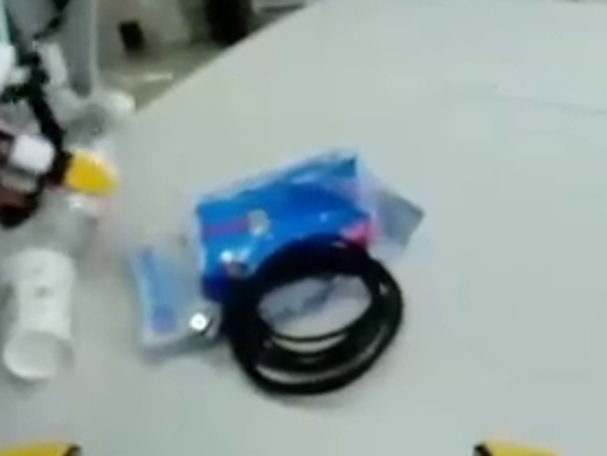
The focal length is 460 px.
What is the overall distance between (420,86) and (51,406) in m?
0.518

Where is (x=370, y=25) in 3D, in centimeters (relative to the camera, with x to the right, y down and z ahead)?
(13.2, -38.5, 81.9)

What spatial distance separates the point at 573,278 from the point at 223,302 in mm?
239

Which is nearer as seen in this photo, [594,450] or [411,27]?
[594,450]

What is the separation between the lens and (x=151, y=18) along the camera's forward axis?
3.867 m

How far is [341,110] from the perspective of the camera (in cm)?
52.7

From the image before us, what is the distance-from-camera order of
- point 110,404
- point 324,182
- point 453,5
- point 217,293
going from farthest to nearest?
point 453,5
point 324,182
point 217,293
point 110,404

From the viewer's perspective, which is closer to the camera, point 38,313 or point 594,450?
point 594,450

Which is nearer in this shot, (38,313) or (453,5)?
(38,313)

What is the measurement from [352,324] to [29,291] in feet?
0.729

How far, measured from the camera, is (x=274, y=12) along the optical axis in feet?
9.435

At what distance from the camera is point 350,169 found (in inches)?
13.32

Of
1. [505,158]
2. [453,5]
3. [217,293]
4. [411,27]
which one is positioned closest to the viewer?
[217,293]

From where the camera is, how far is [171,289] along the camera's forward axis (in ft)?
1.062

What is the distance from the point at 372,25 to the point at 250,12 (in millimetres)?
2479

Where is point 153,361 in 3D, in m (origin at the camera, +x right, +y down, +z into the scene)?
(-0.098, 0.089, 0.288)

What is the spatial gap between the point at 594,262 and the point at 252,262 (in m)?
0.242

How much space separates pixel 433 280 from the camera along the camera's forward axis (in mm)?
299

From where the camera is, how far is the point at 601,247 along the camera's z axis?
287 millimetres

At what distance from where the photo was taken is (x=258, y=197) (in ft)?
1.143

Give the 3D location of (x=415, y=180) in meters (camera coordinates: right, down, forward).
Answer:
(0.098, -0.042, 0.393)

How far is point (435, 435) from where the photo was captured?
0.215 m

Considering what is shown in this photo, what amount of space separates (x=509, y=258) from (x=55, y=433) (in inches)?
12.89
